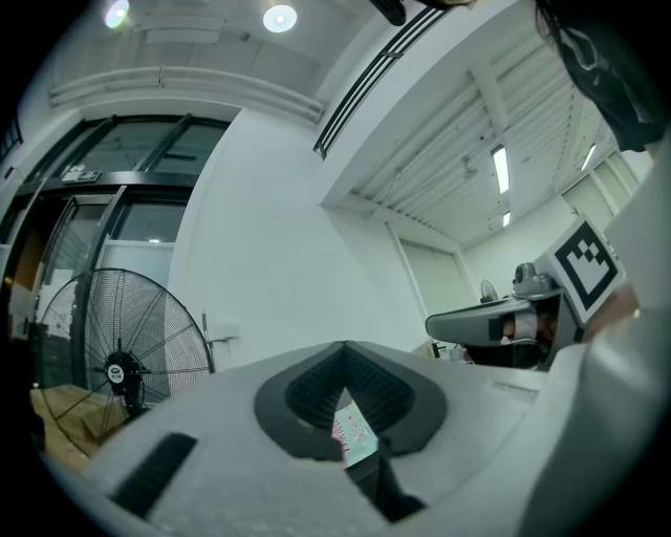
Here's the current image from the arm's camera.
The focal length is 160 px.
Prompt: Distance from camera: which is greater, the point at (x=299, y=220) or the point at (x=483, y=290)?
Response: point at (x=483, y=290)

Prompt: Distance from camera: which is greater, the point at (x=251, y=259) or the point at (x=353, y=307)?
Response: point at (x=353, y=307)

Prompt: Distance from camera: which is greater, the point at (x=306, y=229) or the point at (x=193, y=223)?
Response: point at (x=306, y=229)

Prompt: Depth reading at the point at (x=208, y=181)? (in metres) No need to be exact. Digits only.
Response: 1.0

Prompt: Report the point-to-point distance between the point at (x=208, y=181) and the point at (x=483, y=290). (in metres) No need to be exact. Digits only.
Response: 4.4

